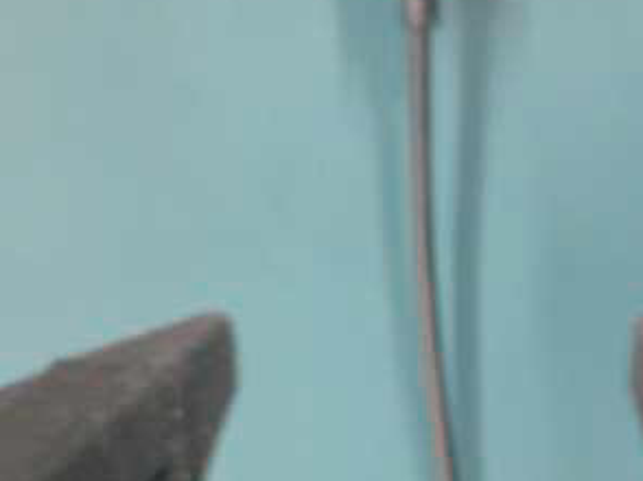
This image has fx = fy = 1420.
Range to point (351, 473)?
1: 9.1 inches
2: 16.5 inches
3: 5.1 inches
4: 2.8 inches
1
please estimate depth for point (357, 127)
1: 3.6 inches
2: 9.3 inches
3: 2.3 inches
4: 5.8 inches
2
Point (351, 399) is how far from the camera?
1: 5.1 inches
2: 9.2 inches
2
the depth at point (410, 169)?
1: 5.1 inches
2: 2.9 inches
3: 9.1 inches
4: 16.1 inches
3
Given 6 inches, is point (287, 302) nearer the camera than that?
1: No
2: Yes
1
How far away from the viewer does point (569, 36) sit?
1: 4.5 inches
2: 3.1 inches
3: 9.4 inches
4: 6.5 inches
3
